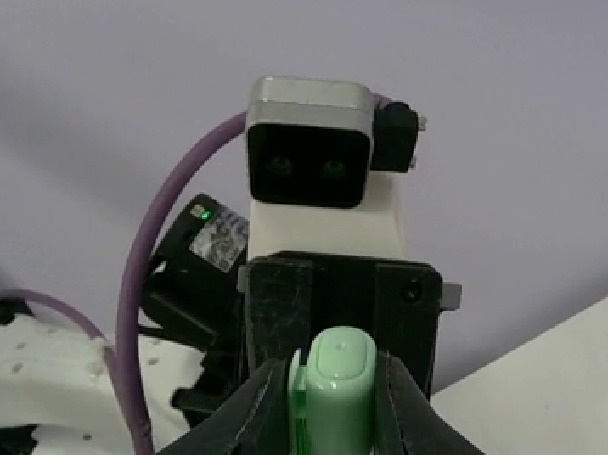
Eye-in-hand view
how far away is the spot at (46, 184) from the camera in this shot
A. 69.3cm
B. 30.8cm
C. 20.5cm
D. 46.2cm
A.
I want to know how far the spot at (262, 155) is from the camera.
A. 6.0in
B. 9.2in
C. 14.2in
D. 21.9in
B.
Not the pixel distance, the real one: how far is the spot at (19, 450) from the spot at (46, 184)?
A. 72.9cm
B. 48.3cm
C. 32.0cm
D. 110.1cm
C.
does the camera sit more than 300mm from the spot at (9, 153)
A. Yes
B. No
A.
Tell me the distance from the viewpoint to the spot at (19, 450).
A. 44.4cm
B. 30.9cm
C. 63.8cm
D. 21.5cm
A.
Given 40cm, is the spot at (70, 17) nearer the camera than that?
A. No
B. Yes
A.
